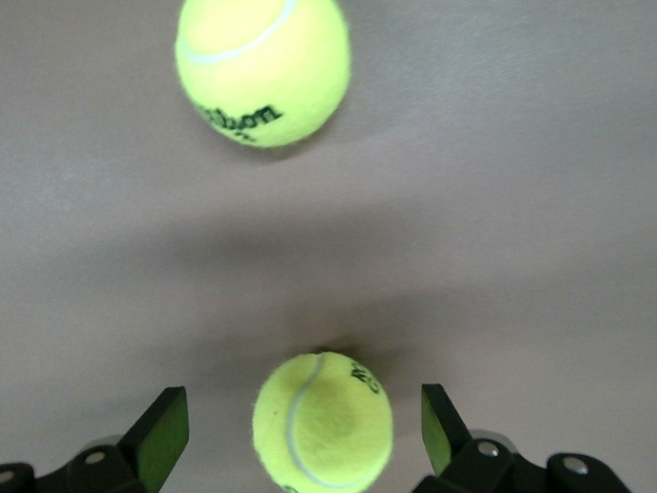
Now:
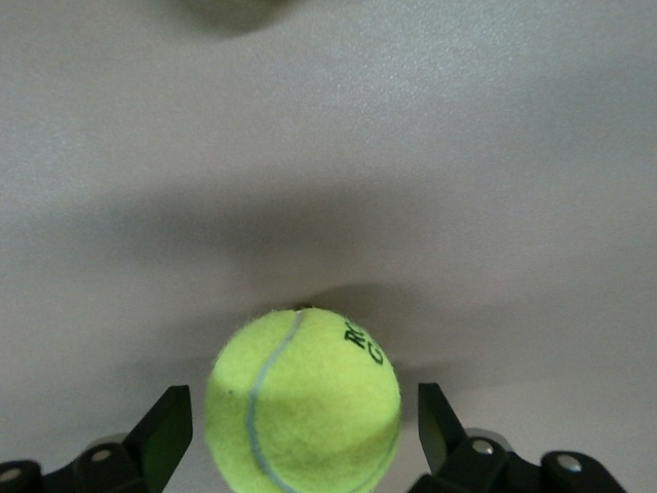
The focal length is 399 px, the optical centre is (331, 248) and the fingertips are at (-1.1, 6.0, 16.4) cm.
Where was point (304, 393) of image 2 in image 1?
[324, 414]
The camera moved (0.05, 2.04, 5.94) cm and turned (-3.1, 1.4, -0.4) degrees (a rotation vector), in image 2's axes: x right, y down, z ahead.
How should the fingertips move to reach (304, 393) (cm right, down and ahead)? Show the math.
Match in image 1: (324, 414)
Lens distortion: small
With the camera's turn undone = (324, 414) rotated by (3.1, -1.4, 0.4) degrees = (313, 389)
Disparity in x = 313 - 304 = 9 px, too small to triangulate
Depth by eye: about 11.6 cm
Right of the camera = (x - centre x) * depth / focal length = (304 - 331) * 11.6 / 399 = -0.8 cm
Down from the camera = (y - centre y) * depth / focal length = (393 - 248) * 11.6 / 399 = 4.2 cm
From the fingertips = (right, down, depth) - fingertips = (-0.8, 4.2, 11.6) - (-1.1, 6.0, 16.4) = (0.3, -1.8, -4.8) cm
Between the fingers? no
